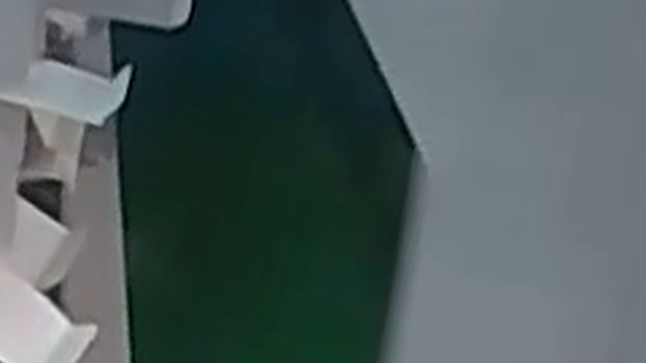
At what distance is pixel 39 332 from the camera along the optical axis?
76.9 centimetres

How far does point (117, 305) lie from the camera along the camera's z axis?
1.024 m

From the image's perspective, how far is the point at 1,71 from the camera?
0.776 m

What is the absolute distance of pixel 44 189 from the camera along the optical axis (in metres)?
0.885

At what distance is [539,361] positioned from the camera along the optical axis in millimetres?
581

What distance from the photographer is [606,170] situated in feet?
1.381

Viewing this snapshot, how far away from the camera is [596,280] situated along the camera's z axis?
503 mm
